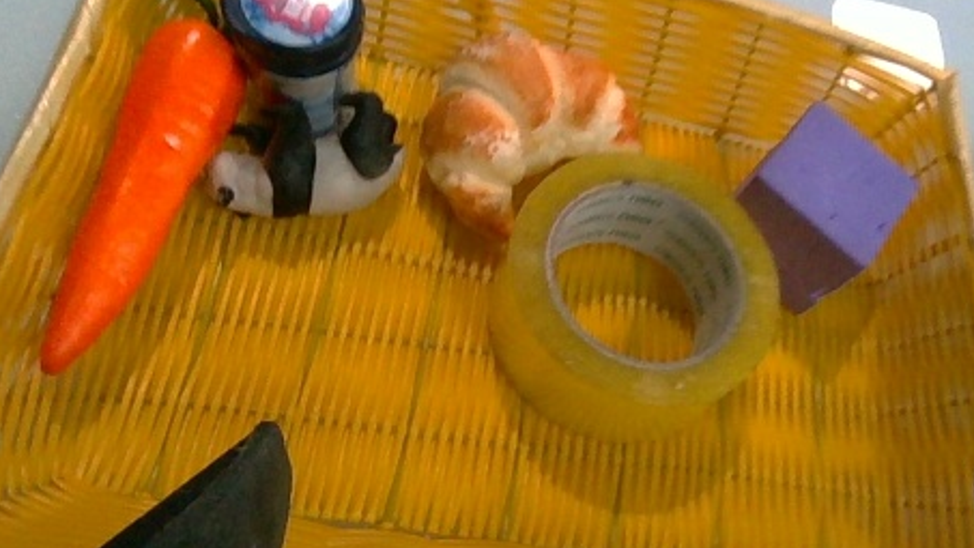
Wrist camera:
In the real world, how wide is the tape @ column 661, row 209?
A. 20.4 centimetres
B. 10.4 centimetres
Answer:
B
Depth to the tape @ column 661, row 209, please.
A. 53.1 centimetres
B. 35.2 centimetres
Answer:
B
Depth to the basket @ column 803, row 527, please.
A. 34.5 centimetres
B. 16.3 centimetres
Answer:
A
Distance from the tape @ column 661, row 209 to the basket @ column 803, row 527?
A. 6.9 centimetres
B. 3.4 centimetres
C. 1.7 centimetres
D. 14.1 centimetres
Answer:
D
